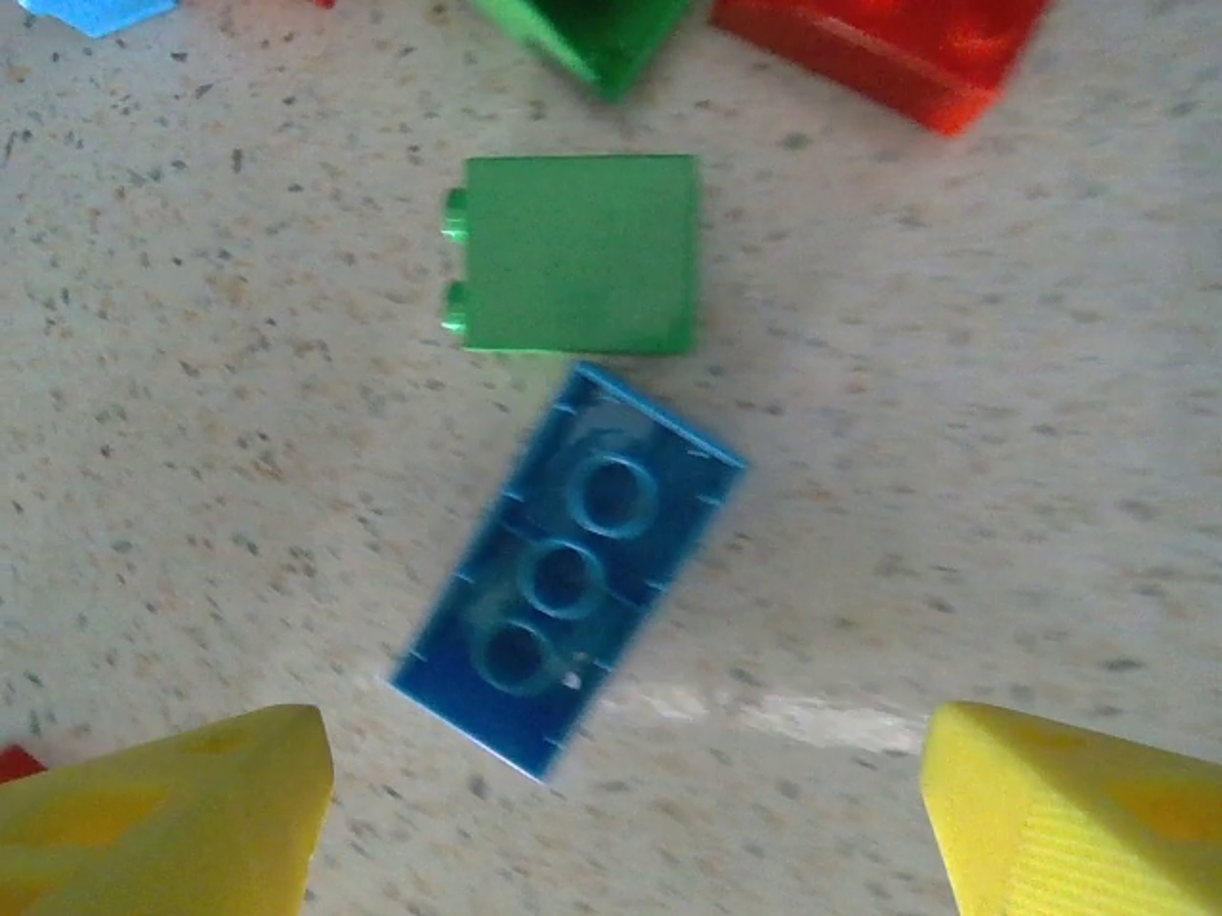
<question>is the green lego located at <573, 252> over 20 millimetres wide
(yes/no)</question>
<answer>Yes</answer>
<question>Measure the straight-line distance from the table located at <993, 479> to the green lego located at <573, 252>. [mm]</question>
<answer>About 84 millimetres</answer>
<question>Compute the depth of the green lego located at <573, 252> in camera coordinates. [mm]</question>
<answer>About 121 millimetres</answer>
